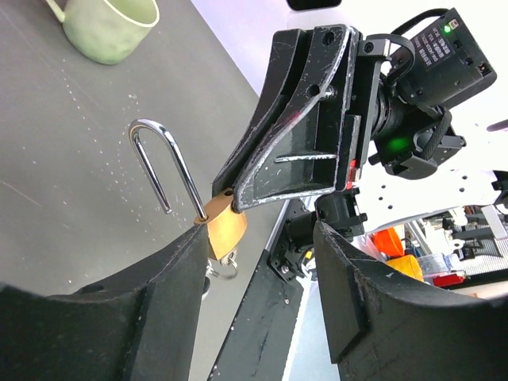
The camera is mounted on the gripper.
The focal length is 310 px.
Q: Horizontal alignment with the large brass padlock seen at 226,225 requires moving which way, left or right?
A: left
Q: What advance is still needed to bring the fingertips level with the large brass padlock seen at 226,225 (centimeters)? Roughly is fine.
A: 1 cm
